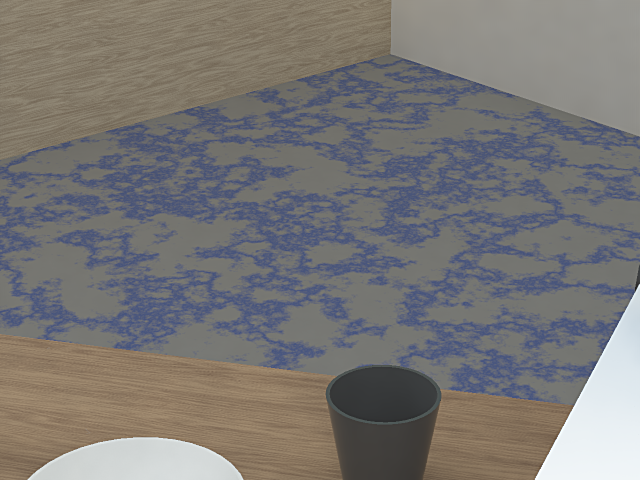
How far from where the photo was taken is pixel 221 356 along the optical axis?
267.0 centimetres

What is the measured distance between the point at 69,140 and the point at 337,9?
93.1 centimetres

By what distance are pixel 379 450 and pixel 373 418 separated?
7.3 centimetres

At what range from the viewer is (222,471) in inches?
41.60

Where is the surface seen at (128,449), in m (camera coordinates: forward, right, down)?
(1.085, -0.145, 0.158)

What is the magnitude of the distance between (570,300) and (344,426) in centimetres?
188.7

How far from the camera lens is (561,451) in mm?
558

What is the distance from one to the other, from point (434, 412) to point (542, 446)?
0.138 meters

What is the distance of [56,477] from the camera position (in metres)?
1.057

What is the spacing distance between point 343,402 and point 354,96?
296.3 cm

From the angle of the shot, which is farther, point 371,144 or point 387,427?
point 371,144

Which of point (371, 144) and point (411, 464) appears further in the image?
point (371, 144)

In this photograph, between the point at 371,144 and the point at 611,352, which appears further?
the point at 371,144

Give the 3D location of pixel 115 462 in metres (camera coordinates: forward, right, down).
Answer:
(1.081, -0.154, 0.168)

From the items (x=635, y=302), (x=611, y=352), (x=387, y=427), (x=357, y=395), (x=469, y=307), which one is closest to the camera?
(x=611, y=352)

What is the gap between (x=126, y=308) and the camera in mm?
2849

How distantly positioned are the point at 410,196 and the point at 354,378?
2.276 metres

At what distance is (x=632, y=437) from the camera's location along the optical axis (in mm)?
567

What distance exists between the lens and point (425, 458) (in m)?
1.067

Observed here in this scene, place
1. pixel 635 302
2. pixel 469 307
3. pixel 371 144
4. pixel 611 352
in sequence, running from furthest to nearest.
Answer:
pixel 371 144 > pixel 469 307 > pixel 635 302 > pixel 611 352

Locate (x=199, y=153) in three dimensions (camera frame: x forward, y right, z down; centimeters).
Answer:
(361.7, -30.4, -21.8)

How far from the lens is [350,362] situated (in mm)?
2645

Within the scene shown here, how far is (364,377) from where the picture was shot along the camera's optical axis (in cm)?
109.9
